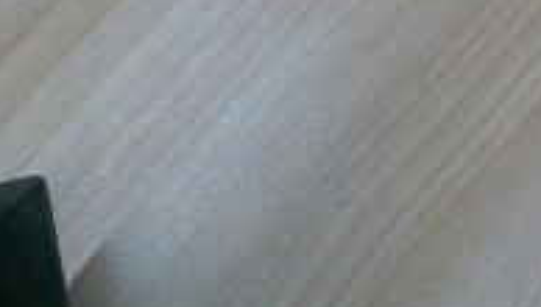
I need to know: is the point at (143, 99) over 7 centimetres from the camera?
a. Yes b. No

a

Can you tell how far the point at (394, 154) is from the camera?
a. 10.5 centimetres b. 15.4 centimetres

a

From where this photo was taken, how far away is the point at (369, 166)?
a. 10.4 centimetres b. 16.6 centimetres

a

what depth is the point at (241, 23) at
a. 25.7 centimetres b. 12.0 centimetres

b

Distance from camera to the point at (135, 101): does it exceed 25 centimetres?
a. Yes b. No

b

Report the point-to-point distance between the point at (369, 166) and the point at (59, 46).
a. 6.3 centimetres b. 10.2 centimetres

a

